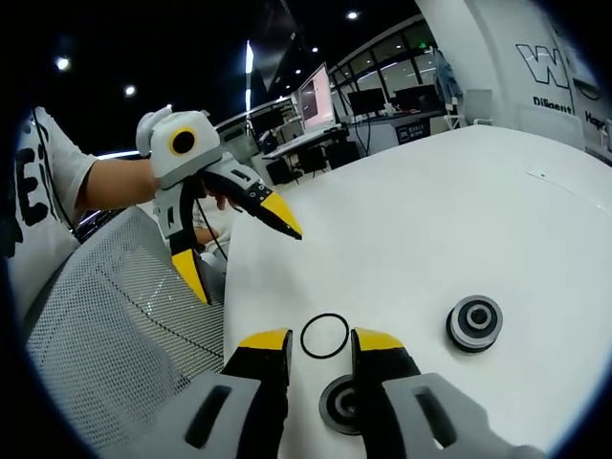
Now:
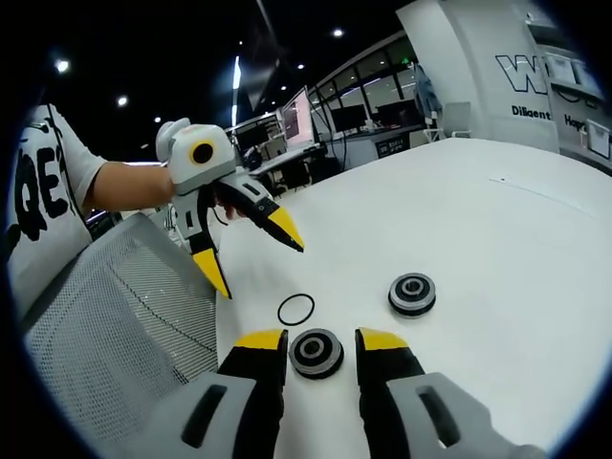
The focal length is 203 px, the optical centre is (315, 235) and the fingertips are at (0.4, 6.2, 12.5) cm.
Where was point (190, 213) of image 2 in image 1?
[172, 209]
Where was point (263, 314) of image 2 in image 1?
[275, 315]
